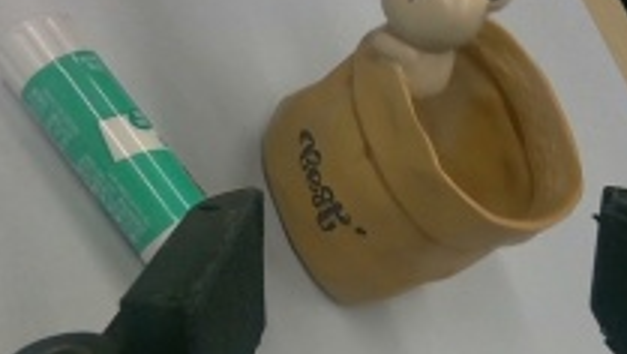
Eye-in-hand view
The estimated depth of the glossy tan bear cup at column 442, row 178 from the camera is 16.3 cm.
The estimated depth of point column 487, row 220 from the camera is 16.5 cm.
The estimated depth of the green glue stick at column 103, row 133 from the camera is 18.2 cm.
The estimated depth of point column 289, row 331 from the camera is 20.8 cm.
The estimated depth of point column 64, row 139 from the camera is 18.5 cm.
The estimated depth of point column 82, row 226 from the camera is 19.2 cm.
